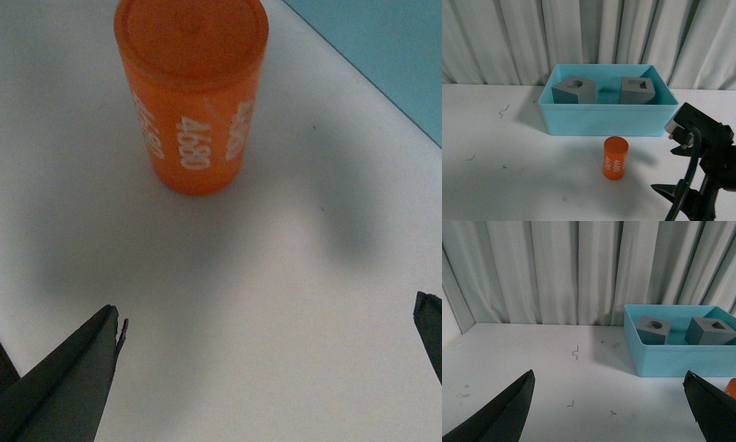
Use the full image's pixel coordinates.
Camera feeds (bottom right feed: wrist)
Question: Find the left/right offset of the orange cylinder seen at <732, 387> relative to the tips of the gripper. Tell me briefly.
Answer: Just about 253mm right.

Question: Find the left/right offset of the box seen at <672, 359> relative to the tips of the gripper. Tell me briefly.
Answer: Just about 183mm right.

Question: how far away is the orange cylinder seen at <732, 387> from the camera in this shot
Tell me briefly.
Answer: I'd say 330mm.

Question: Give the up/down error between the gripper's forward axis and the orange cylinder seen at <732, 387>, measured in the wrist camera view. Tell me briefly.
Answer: Go 180mm down.

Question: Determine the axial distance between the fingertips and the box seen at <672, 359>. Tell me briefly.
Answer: Close to 256mm.

